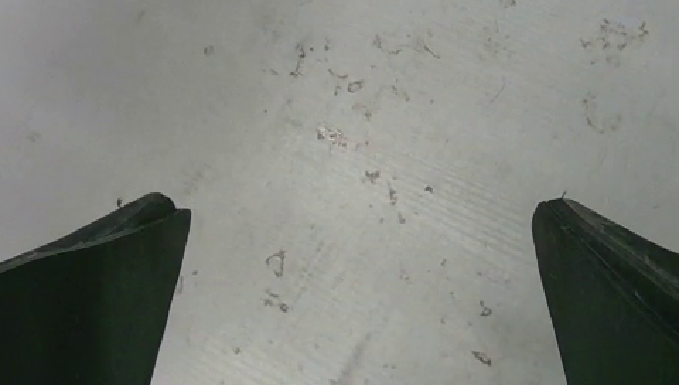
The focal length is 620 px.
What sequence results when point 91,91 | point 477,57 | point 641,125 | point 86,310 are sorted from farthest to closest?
point 91,91 → point 477,57 → point 641,125 → point 86,310

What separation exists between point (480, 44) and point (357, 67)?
2.93 inches

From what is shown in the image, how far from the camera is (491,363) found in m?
0.321

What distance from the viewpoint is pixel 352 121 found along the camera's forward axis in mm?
360

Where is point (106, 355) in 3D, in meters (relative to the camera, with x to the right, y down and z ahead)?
(-0.041, 0.028, 0.112)

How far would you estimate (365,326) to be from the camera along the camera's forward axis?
33.7 cm

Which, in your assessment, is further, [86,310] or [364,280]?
[364,280]

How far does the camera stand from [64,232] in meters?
0.386

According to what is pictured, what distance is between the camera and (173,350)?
1.173ft

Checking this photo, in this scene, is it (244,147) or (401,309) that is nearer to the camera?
(401,309)

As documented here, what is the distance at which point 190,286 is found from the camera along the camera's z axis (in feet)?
1.189

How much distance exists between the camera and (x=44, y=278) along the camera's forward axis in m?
0.095

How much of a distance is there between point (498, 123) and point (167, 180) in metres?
0.200

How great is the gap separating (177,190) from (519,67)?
215mm

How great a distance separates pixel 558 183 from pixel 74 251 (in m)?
0.278

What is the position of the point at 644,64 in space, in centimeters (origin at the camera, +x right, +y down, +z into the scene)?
(17.2, -7.2, 33.1)

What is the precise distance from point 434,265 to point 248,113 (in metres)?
0.144

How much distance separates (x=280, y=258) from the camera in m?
0.355

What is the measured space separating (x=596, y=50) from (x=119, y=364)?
31.0 cm

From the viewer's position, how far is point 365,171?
13.91 inches

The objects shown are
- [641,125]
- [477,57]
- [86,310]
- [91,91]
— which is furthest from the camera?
[91,91]

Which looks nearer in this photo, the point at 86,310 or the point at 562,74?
the point at 86,310

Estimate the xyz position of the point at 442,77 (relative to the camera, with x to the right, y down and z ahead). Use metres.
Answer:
(0.061, -0.068, 0.354)
